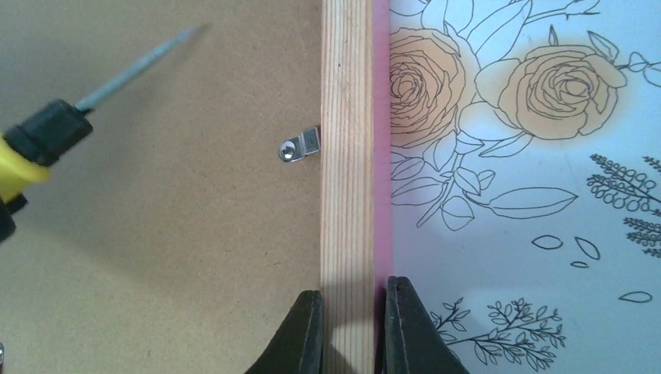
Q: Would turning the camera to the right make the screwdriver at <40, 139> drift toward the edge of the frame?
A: Yes
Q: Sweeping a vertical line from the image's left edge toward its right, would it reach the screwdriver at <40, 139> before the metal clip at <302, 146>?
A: Yes
